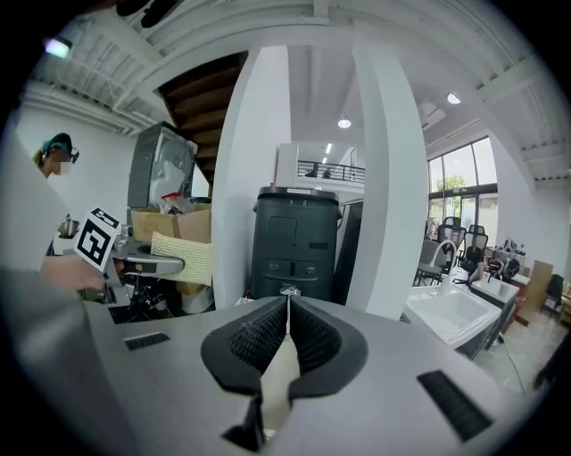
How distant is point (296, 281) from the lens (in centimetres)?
83.0

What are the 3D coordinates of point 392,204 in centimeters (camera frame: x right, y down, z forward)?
(39.7, -10.1, 44.4)

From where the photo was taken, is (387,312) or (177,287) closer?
(387,312)

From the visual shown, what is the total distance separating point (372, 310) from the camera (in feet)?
1.60

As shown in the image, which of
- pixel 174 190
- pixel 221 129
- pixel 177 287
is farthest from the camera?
pixel 221 129

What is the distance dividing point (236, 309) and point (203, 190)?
331.1 centimetres

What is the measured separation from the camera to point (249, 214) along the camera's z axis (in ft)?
3.71

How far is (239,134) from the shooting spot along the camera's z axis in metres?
0.76

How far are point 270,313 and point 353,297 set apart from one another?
74.5 centimetres

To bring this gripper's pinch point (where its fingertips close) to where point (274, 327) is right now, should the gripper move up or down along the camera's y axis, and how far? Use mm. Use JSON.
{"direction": "down", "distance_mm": 18}

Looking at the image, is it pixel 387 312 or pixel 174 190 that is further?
pixel 174 190

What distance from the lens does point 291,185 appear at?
1855 millimetres

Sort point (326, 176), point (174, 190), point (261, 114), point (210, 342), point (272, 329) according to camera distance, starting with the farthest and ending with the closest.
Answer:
1. point (326, 176)
2. point (174, 190)
3. point (261, 114)
4. point (272, 329)
5. point (210, 342)

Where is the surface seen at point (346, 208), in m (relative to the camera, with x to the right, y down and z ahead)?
(0.522, -0.196, 1.167)

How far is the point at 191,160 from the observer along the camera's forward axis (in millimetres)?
1325

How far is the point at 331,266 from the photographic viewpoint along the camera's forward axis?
861 mm

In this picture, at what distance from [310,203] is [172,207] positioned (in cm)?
99.9

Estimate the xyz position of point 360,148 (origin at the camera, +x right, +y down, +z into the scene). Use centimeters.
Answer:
(297.9, -342.0, 473.1)

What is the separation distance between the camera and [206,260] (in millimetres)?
248

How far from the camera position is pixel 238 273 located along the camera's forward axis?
1.00 metres

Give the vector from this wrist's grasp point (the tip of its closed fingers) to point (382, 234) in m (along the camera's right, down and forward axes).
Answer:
(0.376, -0.036, 0.368)

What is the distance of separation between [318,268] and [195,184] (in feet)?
9.28

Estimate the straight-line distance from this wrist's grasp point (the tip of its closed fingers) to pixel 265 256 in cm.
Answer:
74.9

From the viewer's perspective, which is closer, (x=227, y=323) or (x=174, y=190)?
(x=227, y=323)

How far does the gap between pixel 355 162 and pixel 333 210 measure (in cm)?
585.1

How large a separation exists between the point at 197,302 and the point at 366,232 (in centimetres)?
124.1

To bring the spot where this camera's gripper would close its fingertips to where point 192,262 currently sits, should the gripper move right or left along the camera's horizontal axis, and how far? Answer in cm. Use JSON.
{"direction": "left", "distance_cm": 18.6}
